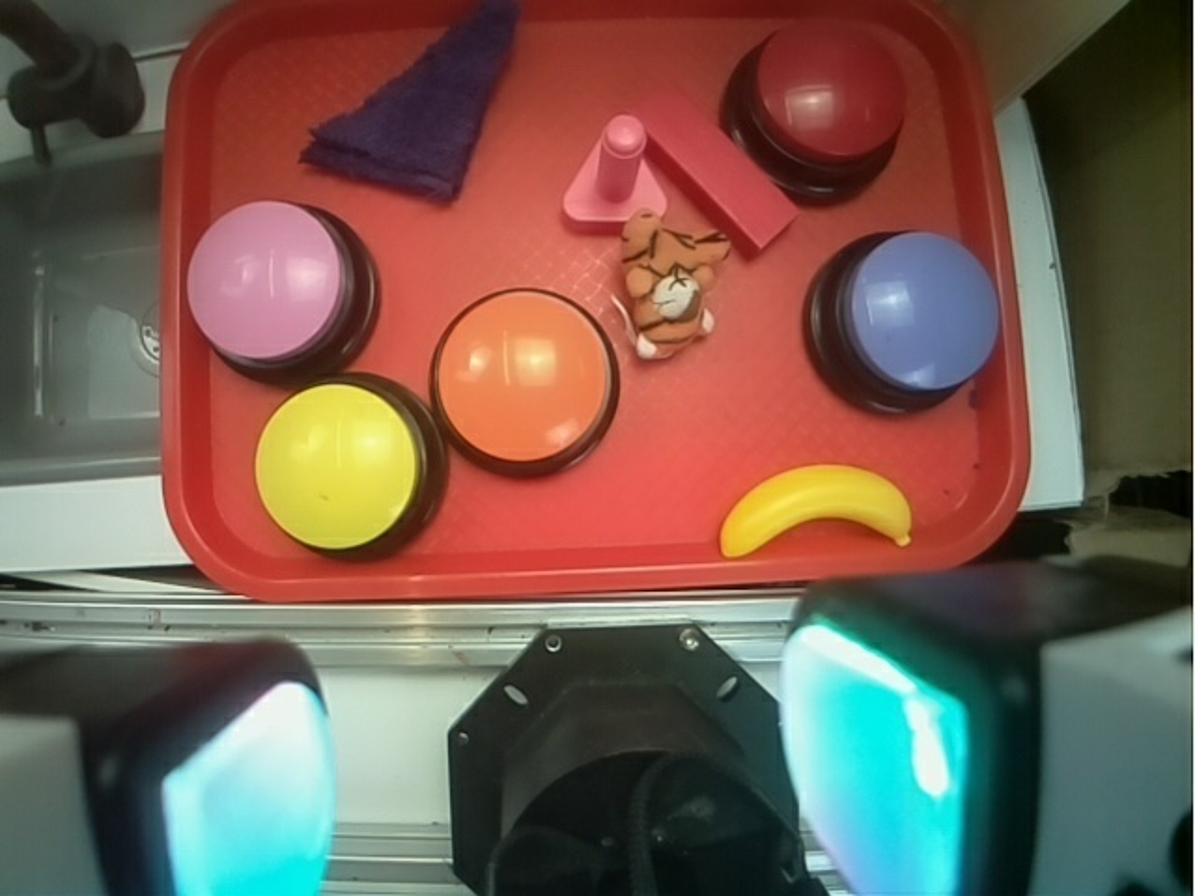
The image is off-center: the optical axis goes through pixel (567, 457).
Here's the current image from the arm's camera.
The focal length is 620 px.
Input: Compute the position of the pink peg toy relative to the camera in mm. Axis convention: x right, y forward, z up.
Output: (23, 259, 119)
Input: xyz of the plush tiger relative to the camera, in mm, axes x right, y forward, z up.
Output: (44, 264, 76)
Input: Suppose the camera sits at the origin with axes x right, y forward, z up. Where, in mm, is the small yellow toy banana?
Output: (111, 271, -24)
